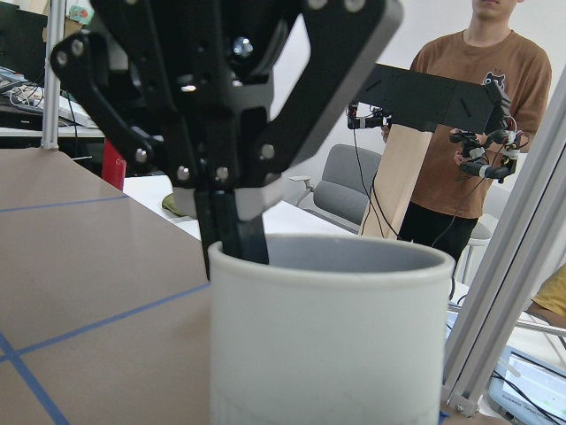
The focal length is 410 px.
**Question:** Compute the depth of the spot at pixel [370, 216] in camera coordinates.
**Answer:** 4.2 ft

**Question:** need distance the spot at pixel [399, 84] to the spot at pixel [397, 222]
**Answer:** 1.3 ft

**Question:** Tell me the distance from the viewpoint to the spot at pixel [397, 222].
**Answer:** 4.2 ft

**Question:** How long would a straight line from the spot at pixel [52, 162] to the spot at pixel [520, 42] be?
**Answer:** 5.2 ft

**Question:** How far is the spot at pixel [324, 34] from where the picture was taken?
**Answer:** 0.4 ft

